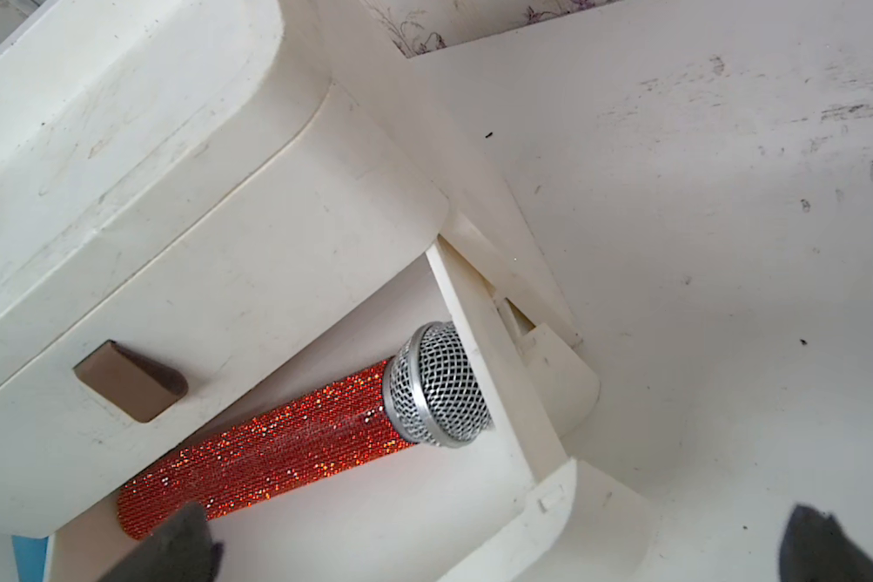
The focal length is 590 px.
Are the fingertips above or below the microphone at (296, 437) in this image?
below
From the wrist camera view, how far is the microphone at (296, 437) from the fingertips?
209 millimeters
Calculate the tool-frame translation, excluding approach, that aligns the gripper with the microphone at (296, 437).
left by 92 millimeters and down by 126 millimeters
